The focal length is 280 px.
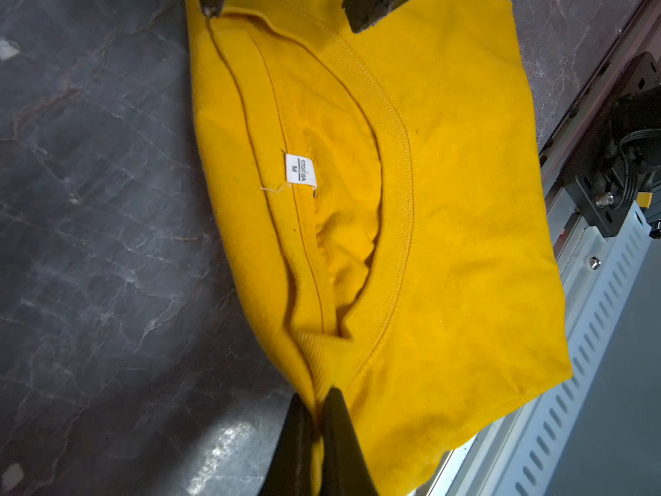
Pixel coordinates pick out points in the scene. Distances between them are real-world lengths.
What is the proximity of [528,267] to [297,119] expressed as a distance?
0.179 metres

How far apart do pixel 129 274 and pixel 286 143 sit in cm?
9.0

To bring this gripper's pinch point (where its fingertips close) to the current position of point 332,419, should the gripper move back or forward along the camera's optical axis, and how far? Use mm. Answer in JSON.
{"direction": "back", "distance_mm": 17}

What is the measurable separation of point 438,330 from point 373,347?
0.046 m

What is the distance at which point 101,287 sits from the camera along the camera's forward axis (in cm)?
11.4

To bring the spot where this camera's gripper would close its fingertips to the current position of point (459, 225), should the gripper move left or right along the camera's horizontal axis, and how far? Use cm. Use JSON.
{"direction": "right", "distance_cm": 8.1}

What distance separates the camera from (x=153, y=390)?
0.119 m

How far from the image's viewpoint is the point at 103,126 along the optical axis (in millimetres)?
119

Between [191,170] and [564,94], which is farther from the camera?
[564,94]

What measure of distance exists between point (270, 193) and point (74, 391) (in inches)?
4.37

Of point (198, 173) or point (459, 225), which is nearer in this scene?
point (198, 173)

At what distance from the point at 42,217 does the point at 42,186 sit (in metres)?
0.012

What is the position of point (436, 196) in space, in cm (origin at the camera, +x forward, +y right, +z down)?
(16.4, 6.1, -2.8)

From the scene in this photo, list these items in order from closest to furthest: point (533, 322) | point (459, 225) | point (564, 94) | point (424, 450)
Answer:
point (424, 450) < point (459, 225) < point (533, 322) < point (564, 94)

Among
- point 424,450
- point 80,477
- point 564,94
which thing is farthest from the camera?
point 564,94

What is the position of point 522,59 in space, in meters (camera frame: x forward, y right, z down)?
(0.240, 0.160, -0.148)

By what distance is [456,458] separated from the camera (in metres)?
0.177

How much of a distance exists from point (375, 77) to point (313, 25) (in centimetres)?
4.1

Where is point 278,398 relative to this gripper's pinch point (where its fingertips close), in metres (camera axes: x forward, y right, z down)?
(0.043, -0.022, 0.021)

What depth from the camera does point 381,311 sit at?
0.138 meters

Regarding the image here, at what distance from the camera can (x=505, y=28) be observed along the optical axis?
0.216 meters

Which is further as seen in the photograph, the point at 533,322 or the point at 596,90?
the point at 596,90

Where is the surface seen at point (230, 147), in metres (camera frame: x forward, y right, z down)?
(0.123, -0.046, -0.043)

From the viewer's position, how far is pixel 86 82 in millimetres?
118

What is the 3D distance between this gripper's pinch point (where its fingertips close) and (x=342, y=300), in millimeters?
49

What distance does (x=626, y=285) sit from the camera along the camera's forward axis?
26.3cm

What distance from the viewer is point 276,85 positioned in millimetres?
134
